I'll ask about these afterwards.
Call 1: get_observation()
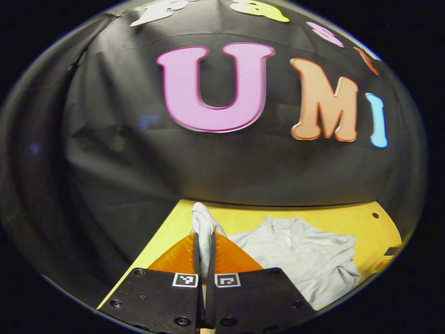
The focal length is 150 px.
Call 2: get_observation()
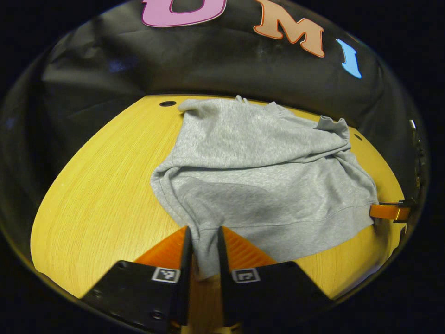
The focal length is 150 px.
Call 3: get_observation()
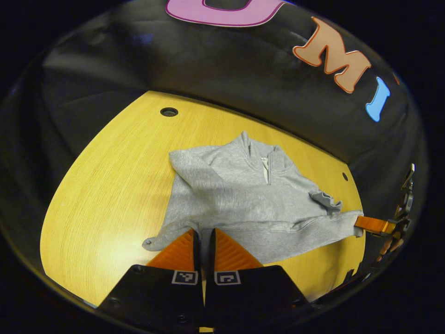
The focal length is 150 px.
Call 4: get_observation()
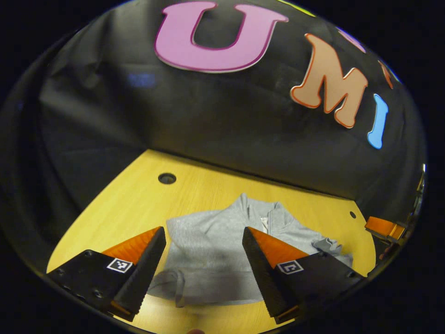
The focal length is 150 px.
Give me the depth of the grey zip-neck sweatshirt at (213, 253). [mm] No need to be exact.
~241 millimetres

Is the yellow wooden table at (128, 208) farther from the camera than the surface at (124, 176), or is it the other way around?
the surface at (124, 176)

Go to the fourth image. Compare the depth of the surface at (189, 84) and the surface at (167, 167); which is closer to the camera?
the surface at (189, 84)

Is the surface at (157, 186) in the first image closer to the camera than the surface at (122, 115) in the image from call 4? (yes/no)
no

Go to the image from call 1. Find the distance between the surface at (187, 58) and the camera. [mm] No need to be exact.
~308 millimetres

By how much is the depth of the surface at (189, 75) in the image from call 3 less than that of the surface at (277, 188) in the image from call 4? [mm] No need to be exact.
200 millimetres

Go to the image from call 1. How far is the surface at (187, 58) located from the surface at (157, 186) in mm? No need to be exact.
~503 millimetres

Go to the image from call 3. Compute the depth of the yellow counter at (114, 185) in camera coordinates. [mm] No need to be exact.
~218 millimetres

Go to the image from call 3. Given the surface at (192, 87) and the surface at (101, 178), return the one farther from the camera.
the surface at (192, 87)

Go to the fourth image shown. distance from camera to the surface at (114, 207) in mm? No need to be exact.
~264 millimetres

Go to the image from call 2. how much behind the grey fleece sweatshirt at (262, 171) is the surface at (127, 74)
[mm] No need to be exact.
~137 millimetres

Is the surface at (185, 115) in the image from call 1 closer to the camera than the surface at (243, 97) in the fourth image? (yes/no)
no

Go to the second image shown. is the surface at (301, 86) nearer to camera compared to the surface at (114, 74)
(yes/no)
no

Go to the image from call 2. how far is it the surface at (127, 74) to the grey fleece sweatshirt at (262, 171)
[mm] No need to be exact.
~562 millimetres

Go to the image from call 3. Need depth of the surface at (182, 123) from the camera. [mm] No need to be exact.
~379 millimetres

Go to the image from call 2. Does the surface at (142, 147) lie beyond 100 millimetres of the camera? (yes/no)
yes

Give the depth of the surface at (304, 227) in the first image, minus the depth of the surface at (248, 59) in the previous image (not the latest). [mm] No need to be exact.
136 millimetres

